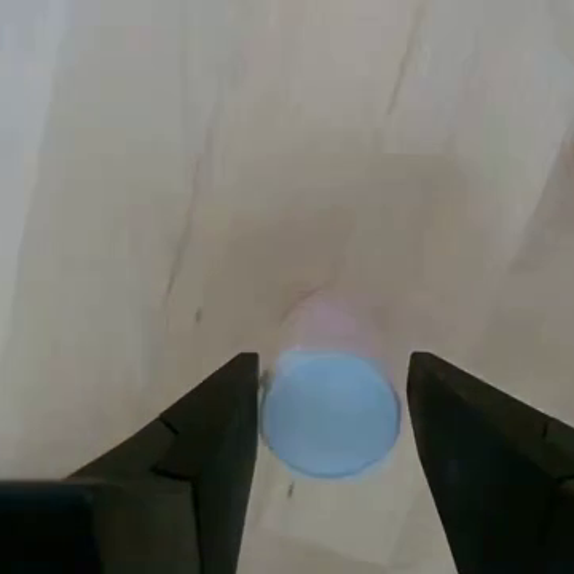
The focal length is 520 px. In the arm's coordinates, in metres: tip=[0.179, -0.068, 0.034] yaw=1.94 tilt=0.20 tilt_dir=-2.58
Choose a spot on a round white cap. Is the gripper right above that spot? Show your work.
Round white cap: pixel (329, 412)
Where the gripper would land: (331, 381)
Gap right in the image ≈ -0.002 m
Gap up in the image ≈ 0.001 m
Image right, in the arm's axes = (cos(yaw), sin(yaw)) = (cos(1.94), sin(1.94)) = (-0.361, 0.933)
Image up, in the arm's axes = (-sin(yaw), cos(yaw)) = (-0.933, -0.361)
Move = gap right · image right + gap up · image up = -0.002 · (-0.361, 0.933) + 0.001 · (-0.933, -0.361) = (0.000, -0.002) m
New position = tip + move = (0.179, -0.068) + (0.000, -0.002) = (0.179, -0.070) m
Length of the move = √(0.000² + (-0.002)²) = 0.002 m
Lined up (within 0.02 m)? 0.002 < 0.02, so yes
